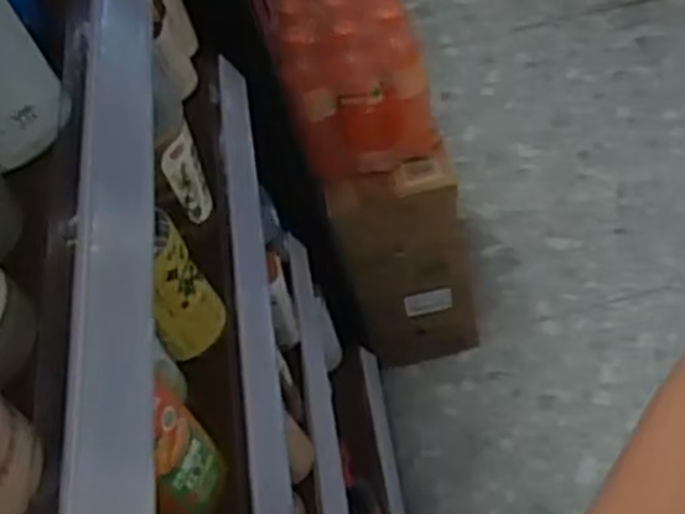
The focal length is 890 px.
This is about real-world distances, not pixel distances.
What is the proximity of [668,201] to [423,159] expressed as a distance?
716mm

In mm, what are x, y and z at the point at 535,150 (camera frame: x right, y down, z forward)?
(430, -237, 1951)

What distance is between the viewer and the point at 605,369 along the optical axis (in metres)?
1.57

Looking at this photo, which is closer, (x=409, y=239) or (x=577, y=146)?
(x=409, y=239)

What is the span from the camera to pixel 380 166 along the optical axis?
133.8cm

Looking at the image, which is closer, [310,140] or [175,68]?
[175,68]

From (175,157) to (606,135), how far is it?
141.6 cm

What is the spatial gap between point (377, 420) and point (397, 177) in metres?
0.46

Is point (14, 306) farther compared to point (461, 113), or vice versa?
point (461, 113)

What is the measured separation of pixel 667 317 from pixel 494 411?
37.6 cm

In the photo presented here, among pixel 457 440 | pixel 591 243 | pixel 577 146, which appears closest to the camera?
pixel 457 440

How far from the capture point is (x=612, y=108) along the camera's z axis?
2.00 metres

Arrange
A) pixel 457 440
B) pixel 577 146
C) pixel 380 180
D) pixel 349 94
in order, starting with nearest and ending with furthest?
pixel 349 94 < pixel 380 180 < pixel 457 440 < pixel 577 146

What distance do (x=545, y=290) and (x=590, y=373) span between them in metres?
0.20

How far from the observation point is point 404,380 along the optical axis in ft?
5.22

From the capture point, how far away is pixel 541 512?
55.19 inches

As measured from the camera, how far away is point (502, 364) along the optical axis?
1601 mm

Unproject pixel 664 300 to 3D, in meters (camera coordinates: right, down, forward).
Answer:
(0.611, 0.082, 1.632)

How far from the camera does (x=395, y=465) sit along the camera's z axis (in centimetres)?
151.3

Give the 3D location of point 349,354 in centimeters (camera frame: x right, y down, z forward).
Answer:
(1.4, 16.5, 149.7)

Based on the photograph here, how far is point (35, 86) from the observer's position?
43.2 centimetres

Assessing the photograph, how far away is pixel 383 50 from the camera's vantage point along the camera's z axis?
45.30 inches

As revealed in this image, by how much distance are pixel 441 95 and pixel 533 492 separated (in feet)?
3.33
